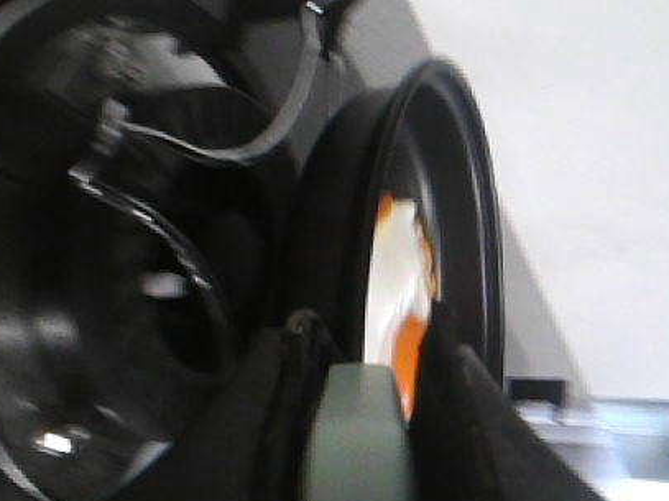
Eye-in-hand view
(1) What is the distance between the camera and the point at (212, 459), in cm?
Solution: roughly 8.5cm
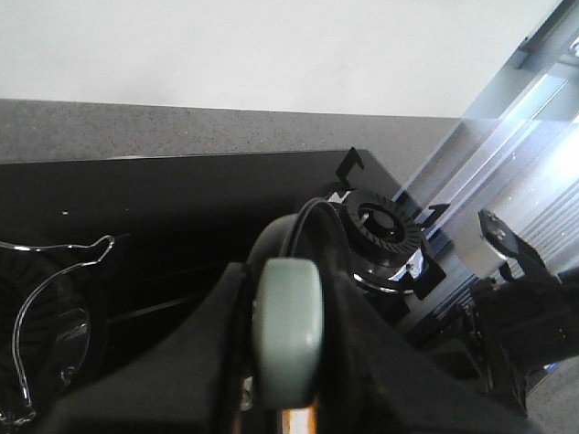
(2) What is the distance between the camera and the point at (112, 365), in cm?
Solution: roughly 34.2cm
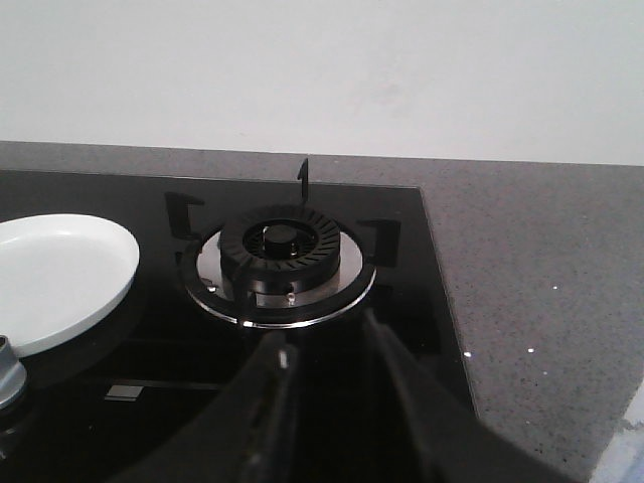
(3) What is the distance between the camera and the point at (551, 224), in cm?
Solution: roughly 55.3cm
